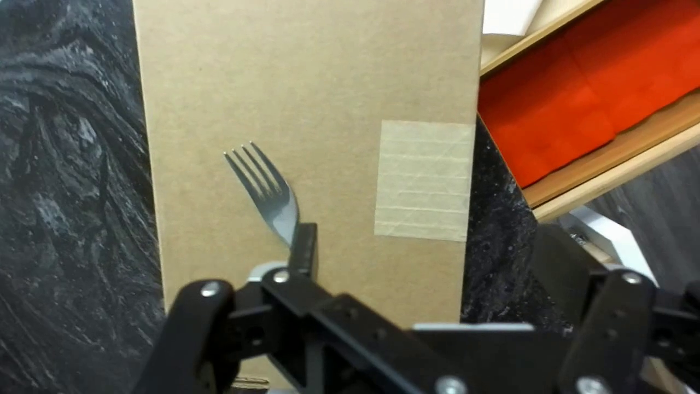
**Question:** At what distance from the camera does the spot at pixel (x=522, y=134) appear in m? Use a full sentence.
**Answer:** The spot at pixel (x=522, y=134) appears at a camera distance of 0.454 m.

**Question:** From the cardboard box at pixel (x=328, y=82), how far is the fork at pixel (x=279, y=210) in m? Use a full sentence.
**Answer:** distance from the cardboard box at pixel (x=328, y=82) to the fork at pixel (x=279, y=210) is roughly 0.087 m

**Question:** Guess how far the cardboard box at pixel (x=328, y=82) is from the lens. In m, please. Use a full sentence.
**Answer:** The distance between the lens and the cardboard box at pixel (x=328, y=82) is 0.245 m.

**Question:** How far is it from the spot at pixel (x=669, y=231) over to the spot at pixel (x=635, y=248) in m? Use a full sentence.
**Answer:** Measured point to point, the spot at pixel (x=669, y=231) and the spot at pixel (x=635, y=248) are 1.068 m apart.

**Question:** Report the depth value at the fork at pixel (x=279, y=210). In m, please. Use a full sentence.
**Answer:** Along the camera's viewing axis, the fork at pixel (x=279, y=210) is 0.264 m out.

